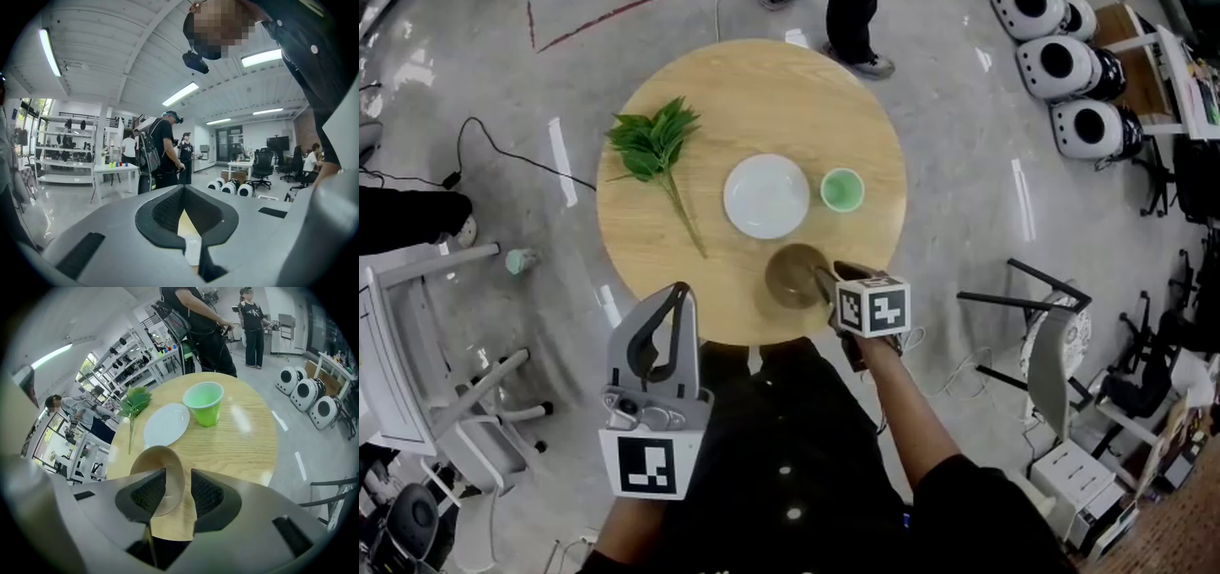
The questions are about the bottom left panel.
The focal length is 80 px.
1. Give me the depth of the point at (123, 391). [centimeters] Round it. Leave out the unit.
320
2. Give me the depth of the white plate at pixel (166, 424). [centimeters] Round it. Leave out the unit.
24
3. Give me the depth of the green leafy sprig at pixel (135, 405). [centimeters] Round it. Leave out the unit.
33
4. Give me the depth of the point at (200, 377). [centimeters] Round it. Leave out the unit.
32
